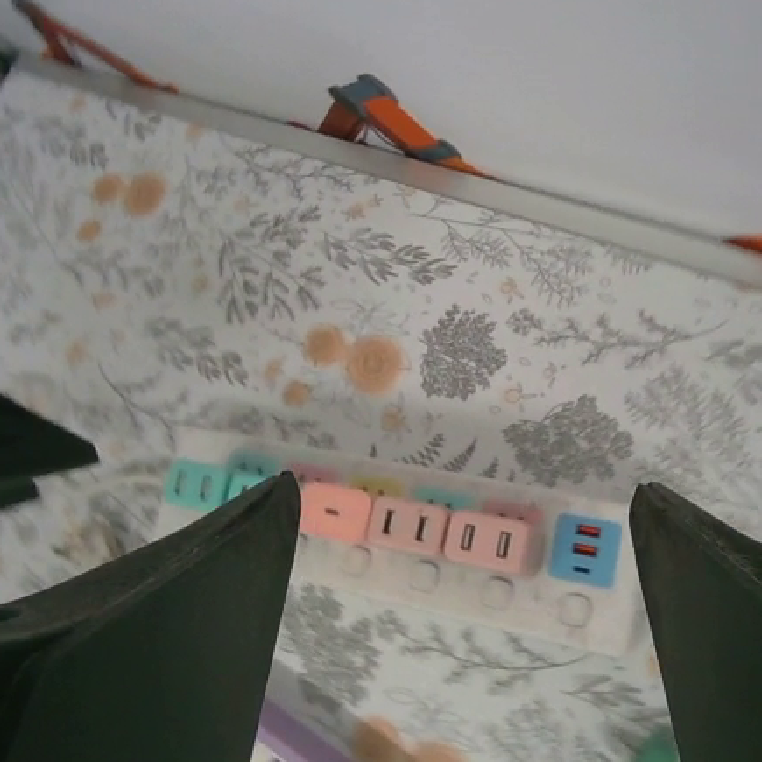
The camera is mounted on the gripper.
Does the white power strip at (585, 617) lie to the right of the gripper in the frame?
=> yes
Does moving the gripper forward 12 cm result in the fingertips passing the white power strip at (585, 617)?
=> yes
